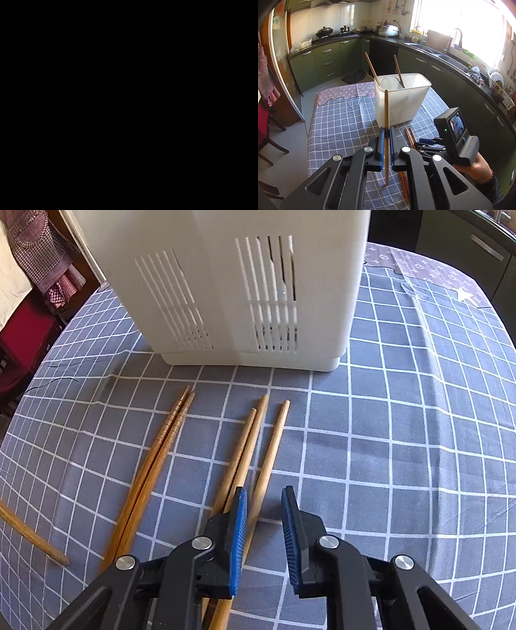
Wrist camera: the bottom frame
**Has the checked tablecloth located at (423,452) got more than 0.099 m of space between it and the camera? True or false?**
true

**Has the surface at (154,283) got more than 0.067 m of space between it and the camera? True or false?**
true

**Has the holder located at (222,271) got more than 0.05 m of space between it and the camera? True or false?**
true

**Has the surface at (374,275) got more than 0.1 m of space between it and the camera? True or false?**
true

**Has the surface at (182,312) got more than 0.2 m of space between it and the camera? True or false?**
false

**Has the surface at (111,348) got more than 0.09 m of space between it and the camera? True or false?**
true

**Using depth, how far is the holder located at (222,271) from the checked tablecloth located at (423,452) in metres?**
0.147

